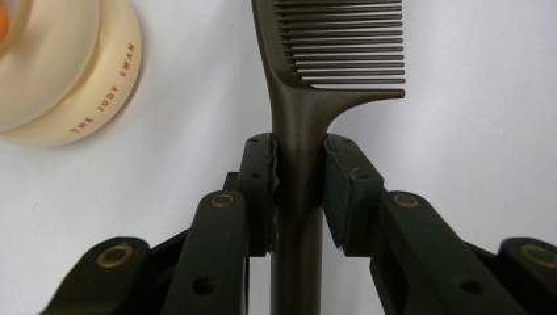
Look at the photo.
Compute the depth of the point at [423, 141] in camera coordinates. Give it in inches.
5.6 in

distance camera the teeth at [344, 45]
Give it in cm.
8.6 cm

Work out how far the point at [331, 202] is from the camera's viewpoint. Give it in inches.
3.4 in

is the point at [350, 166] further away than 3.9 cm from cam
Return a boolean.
true

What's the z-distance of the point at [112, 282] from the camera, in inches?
2.1 in

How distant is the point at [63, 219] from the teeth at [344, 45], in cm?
16.8 cm

